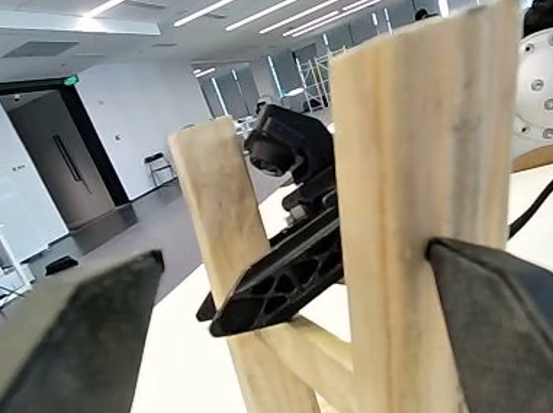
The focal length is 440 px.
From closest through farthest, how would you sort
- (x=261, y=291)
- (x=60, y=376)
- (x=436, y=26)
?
(x=60, y=376)
(x=436, y=26)
(x=261, y=291)

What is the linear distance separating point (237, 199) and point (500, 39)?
0.123 metres

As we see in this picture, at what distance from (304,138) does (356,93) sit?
123mm

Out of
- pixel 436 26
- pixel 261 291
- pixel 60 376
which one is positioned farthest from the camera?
pixel 261 291

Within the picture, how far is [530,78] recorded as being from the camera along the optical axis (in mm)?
241

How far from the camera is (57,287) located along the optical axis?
0.217 feet

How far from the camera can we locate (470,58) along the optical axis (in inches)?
3.80

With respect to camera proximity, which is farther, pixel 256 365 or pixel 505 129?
pixel 256 365

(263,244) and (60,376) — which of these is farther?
(263,244)

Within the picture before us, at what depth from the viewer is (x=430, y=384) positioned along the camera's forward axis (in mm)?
110

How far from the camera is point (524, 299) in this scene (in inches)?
2.49

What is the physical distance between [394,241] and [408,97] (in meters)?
0.031

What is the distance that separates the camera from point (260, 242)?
204mm

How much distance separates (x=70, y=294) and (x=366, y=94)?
0.224 feet

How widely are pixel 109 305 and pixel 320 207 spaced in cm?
15.2

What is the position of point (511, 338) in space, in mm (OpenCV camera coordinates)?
(34, 20, 64)

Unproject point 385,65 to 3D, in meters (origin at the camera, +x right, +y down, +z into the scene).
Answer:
(0.022, -0.028, 0.090)

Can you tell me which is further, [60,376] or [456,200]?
[456,200]

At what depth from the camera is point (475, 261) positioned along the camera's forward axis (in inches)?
3.03

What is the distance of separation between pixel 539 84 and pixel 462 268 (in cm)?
20.7

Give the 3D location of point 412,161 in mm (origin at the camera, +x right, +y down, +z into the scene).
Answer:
(29, -10, 96)

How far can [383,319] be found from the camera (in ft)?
0.341

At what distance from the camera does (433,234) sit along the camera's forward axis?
100 mm
